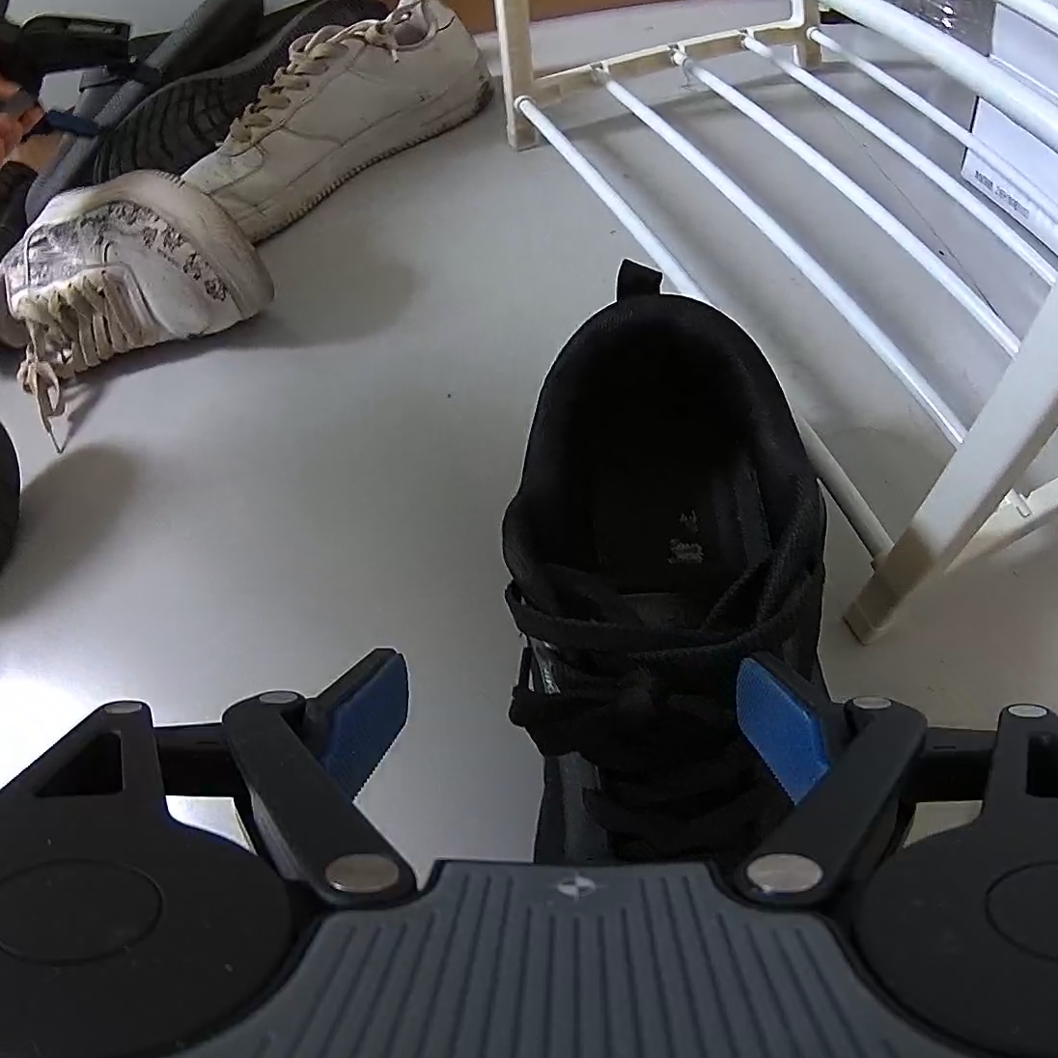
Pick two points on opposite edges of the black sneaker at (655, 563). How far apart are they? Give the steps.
True span ≈ 8.2 cm
Opposite edges: (507, 561), (823, 567)
Apparent span = √((823 − 507)² + (567 − 561)²) = 316 px
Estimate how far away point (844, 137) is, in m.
0.44
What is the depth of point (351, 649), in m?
0.30
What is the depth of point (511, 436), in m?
0.34
